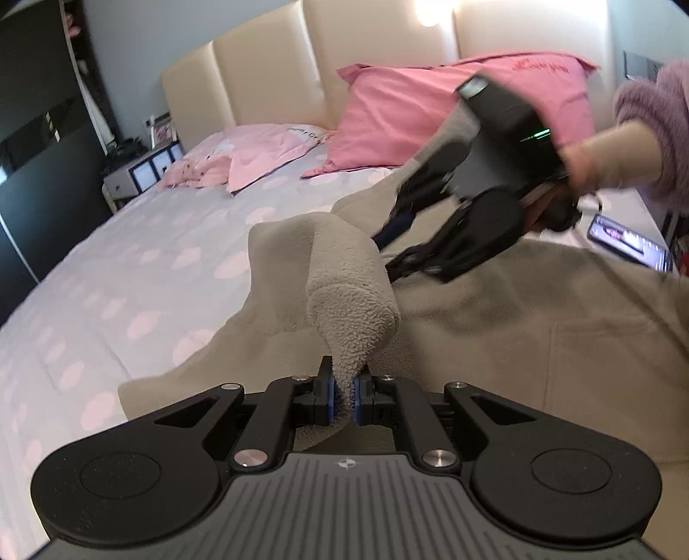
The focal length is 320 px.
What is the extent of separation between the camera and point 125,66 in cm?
126.8

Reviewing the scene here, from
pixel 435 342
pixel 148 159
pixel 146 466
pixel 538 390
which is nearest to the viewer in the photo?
pixel 146 466

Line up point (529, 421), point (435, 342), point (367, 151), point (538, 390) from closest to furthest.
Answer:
point (529, 421) → point (538, 390) → point (435, 342) → point (367, 151)

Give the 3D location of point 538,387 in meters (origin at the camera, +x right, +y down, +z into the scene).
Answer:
(0.162, 0.089, 0.232)

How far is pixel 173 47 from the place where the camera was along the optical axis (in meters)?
1.091

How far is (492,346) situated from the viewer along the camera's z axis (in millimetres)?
275

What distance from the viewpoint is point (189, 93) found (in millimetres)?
1147

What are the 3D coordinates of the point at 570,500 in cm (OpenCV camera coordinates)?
(4.1, 4.0, 3.8)

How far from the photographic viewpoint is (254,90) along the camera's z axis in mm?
1037

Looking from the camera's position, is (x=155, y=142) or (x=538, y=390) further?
(x=155, y=142)

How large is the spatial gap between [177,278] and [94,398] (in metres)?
0.271

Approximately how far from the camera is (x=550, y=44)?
0.533 metres

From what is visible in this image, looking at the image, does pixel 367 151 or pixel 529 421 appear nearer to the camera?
pixel 529 421

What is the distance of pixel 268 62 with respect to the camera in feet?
3.055

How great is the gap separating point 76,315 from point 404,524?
0.817 m

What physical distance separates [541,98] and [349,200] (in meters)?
0.502

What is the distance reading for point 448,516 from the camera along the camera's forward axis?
43mm

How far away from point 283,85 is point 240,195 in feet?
1.722

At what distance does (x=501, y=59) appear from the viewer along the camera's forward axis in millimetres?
589

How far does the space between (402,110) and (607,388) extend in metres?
0.701

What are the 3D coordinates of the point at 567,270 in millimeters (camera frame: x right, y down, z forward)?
(248, -16, 305)

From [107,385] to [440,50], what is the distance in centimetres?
107.2

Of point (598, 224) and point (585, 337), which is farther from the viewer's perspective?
point (598, 224)
